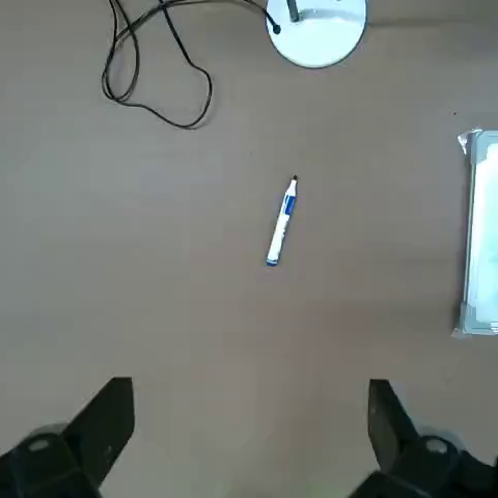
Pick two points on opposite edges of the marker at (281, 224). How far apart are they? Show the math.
Real size ≈ 13.6 cm
Edge pixels: (270, 264), (296, 176)
Size in the image = √((296 - 270)² + (264 - 176)²) = 92 px
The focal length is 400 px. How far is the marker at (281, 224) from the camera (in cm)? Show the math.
Distance from the camera = focal length · real size / size in the image = 400 · 13.6 / 92 = 59.1 cm
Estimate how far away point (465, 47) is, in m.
0.562
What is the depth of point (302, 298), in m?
0.614
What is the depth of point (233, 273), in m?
0.614
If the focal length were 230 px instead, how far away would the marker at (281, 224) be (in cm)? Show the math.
Distance from the camera = focal length · real size / size in the image = 230 · 13.6 / 92 = 34.0 cm
